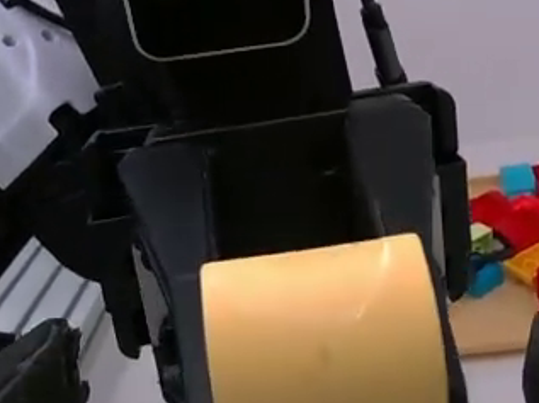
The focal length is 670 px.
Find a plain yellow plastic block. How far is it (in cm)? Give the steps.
Position in the image: (323, 339)
Endpoints: (213, 399), (443, 366)
Size in pixels = sqrt((443 - 213)**2 + (399 - 366)**2) = 232 px
Real size ~ 3.3 cm
Depth = focal length * real size / size in pixels = 670 * 3.3 / 232 = 9.5 cm
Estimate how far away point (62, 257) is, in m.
0.279
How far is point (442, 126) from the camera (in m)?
0.187
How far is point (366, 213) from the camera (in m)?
0.139
